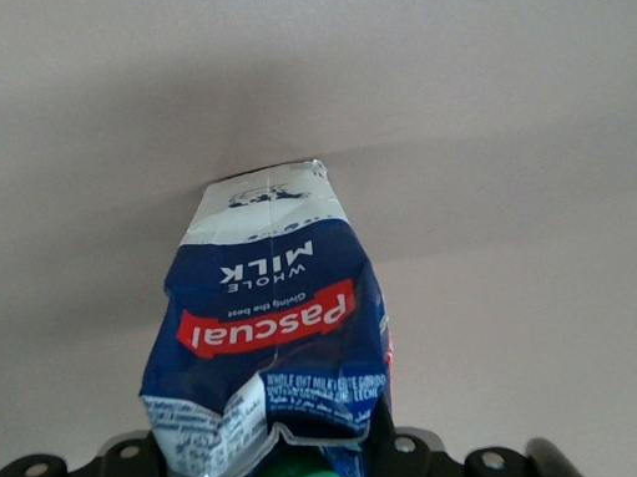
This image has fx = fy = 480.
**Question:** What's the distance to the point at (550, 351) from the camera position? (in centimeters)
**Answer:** about 37.3 cm

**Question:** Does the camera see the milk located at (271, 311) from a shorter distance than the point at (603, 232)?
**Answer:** yes

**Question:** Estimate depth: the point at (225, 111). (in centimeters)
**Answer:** about 27.6 cm

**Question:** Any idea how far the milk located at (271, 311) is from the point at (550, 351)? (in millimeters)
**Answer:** about 306 mm

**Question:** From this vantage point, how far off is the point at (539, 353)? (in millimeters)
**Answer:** about 372 mm

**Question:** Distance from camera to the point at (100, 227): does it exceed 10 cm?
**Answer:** yes

